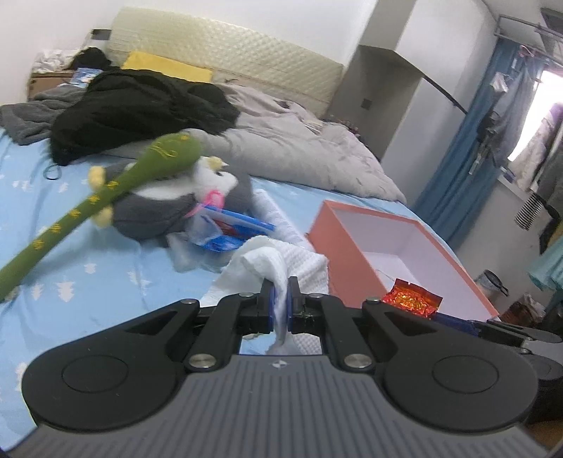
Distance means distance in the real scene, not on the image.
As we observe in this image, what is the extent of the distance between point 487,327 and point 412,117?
202.6 centimetres

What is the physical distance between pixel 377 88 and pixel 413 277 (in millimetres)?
1977

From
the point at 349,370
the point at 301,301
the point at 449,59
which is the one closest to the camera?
the point at 349,370

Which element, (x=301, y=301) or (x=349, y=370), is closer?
(x=349, y=370)

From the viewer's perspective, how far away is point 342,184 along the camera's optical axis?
0.839 metres

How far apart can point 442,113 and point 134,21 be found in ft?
8.170

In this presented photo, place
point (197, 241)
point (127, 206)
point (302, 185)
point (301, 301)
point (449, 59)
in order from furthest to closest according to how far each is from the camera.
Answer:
point (449, 59) → point (302, 185) → point (197, 241) → point (127, 206) → point (301, 301)

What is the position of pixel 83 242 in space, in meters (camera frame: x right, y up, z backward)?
(-0.319, -0.036, -0.338)

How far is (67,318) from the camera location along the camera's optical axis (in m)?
0.230

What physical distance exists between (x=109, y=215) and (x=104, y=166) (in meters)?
0.277

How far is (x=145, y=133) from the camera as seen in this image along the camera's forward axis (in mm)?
552

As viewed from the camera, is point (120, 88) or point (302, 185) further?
point (302, 185)

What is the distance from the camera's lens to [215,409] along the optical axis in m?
0.043

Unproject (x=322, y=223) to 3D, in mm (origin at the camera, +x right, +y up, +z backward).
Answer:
(78, -6, -505)

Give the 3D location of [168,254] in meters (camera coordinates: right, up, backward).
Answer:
(-0.183, -0.055, -0.398)

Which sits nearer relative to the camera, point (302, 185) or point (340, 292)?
point (340, 292)

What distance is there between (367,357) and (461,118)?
8.612 feet

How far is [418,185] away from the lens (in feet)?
7.412

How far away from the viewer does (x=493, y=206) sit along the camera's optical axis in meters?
1.761

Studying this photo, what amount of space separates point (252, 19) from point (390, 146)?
143.1 cm

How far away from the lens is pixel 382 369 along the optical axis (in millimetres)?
56

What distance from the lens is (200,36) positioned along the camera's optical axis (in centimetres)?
143.3

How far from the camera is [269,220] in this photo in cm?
52.6
